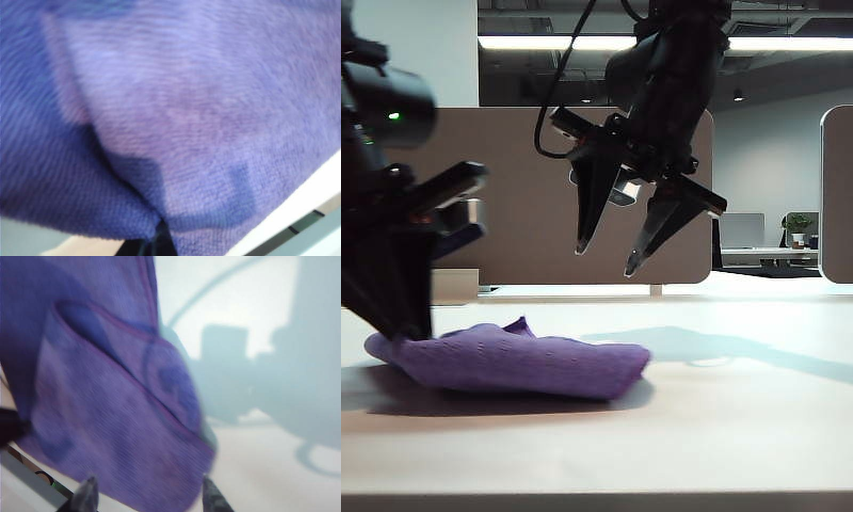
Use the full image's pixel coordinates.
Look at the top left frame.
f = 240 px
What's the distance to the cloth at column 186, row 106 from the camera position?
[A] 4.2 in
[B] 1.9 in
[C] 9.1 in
A
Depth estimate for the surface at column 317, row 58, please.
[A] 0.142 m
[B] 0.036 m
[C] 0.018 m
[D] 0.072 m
A
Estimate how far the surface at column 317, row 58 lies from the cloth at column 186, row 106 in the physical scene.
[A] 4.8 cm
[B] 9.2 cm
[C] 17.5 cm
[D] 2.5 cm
B
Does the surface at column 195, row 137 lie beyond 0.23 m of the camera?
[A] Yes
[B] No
B
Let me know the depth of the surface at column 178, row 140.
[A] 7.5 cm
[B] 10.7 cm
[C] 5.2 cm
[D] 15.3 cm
B
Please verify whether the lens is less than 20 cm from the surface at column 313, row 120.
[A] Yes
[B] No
A
